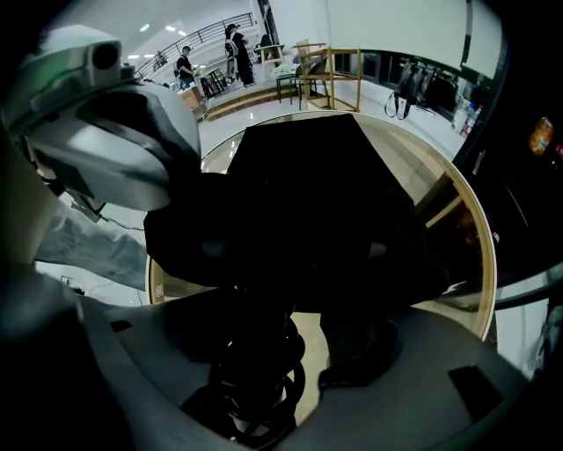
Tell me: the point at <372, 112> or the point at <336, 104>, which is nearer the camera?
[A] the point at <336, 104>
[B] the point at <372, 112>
B
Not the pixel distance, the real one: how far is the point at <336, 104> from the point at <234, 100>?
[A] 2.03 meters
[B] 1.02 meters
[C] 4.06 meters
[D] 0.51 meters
A
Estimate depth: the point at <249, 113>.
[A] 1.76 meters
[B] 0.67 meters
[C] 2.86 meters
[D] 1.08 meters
A
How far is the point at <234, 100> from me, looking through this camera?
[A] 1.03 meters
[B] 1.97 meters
B
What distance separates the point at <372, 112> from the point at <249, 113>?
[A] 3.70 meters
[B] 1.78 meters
B
